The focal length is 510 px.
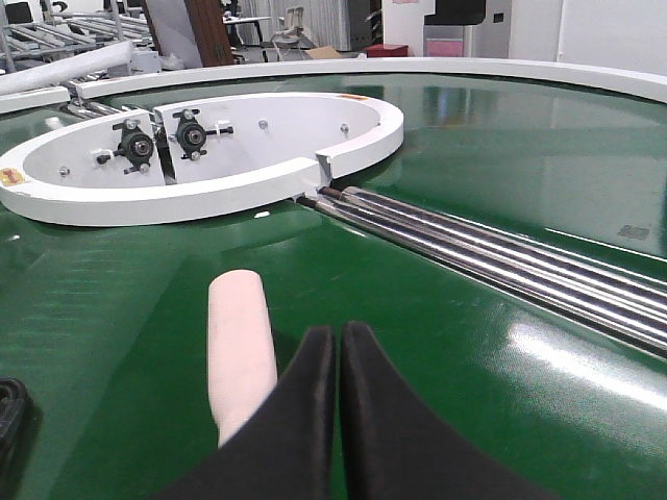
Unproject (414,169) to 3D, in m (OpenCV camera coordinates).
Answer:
(0.116, -0.092, 0.741)

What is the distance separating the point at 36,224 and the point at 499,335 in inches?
21.80

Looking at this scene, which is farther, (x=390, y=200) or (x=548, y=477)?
(x=390, y=200)

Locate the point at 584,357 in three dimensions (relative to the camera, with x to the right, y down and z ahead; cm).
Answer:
(16.9, 8.5, 35.1)

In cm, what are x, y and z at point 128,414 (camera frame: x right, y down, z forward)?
(-13.2, 11.7, 33.5)

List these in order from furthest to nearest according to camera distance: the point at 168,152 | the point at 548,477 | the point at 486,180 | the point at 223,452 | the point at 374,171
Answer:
1. the point at 168,152
2. the point at 374,171
3. the point at 486,180
4. the point at 548,477
5. the point at 223,452

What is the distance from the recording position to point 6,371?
0.38 metres

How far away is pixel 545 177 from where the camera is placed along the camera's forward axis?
2.177 feet

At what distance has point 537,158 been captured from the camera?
0.73 metres

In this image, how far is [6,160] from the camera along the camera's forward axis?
0.76m

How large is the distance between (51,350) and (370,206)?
1.183ft

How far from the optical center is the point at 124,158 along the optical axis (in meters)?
1.01

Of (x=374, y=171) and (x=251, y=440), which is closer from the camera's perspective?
(x=251, y=440)

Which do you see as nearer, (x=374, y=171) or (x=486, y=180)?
(x=486, y=180)

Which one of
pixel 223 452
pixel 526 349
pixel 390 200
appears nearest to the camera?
pixel 223 452

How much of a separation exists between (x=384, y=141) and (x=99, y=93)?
1.05 m

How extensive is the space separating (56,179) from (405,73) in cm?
98.6

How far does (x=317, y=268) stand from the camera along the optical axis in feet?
1.61

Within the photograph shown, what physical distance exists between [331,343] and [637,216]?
53.6cm

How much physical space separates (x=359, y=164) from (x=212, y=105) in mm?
518

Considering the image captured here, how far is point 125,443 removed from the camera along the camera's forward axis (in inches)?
12.32

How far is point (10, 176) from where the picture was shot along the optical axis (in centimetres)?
68.9

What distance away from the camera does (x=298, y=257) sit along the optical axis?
1.671ft
